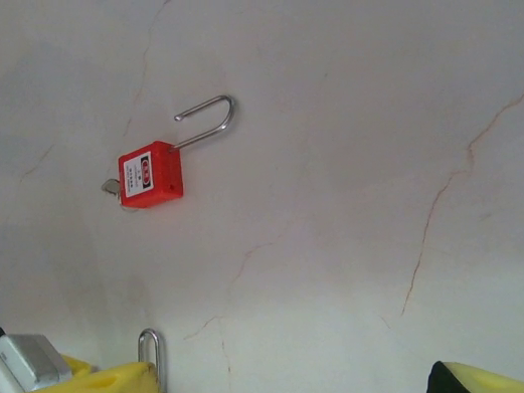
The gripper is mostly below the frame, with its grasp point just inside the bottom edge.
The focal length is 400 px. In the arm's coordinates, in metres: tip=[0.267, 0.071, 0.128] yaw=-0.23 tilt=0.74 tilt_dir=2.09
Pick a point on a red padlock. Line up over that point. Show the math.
Red padlock: pixel (149, 181)
Spot straight below the gripper: (420, 320)
Gap right in the image ≈ -0.179 m
Gap up in the image ≈ 0.083 m
Image right, in the arm's axes = (cos(yaw), sin(yaw)) = (cos(-0.23), sin(-0.23)) = (0.974, -0.228)
Image up, in the arm's axes = (-sin(yaw), cos(yaw)) = (0.228, 0.974)
Move = gap right × image right + gap up × image up = -0.179 × (0.974, -0.228) + 0.083 × (0.228, 0.974) = (-0.155, 0.122) m
Goal = tip + move = (0.267, 0.071) + (-0.155, 0.122) = (0.112, 0.193) m
Distance to move = √((-0.155)² + 0.122²) = 0.197 m
Lined up before the move (within 0.02 m)? 0.197 ≥ 0.02, so no
